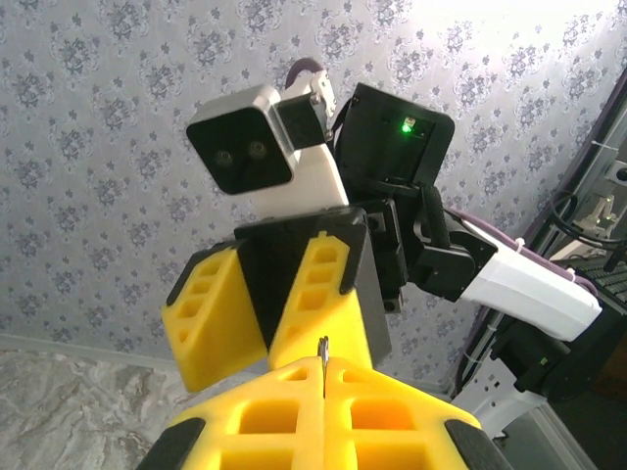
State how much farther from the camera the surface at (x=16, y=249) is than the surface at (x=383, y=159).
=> The surface at (x=16, y=249) sits 404 mm further back.
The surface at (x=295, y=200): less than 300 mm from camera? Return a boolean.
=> true
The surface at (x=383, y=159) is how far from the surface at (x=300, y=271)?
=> I get 124 mm.
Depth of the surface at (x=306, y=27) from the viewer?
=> 549 mm from the camera.
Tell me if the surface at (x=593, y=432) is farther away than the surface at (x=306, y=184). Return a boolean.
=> true
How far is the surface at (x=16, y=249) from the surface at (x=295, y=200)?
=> 676 mm or so.
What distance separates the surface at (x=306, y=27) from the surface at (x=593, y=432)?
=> It's about 1113 mm.
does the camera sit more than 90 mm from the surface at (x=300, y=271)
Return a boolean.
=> true
